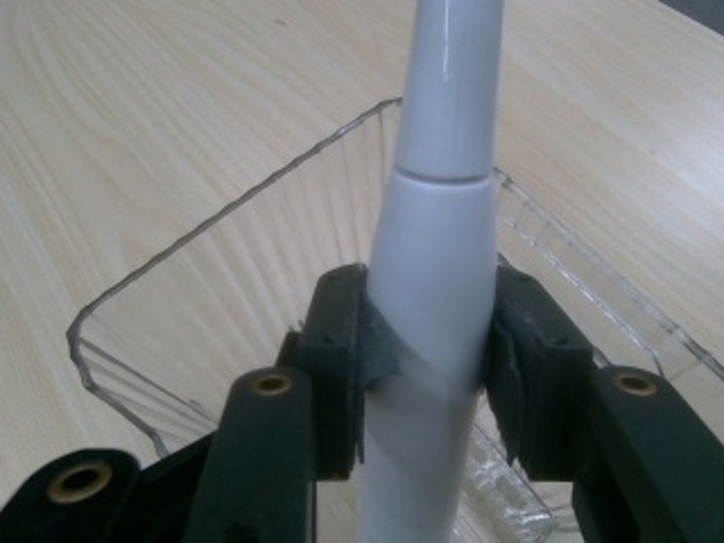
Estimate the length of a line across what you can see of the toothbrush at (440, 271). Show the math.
True span ≈ 2.2 cm
Opposite edges: (370, 268), (494, 274)
Apparent span = √((494 - 370)² + (274 - 268)²) = 124 px
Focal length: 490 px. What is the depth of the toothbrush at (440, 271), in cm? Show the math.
Distance = focal length × true span / apparent span = 490 × 2.2 / 124 = 8.7 cm
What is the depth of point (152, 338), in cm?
21.1
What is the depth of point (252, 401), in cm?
6.6
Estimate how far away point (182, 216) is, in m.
0.242
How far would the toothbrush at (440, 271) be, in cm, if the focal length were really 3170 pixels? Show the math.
Distance = focal length × true span / apparent span = 3170 × 2.2 / 124 = 56.2 cm
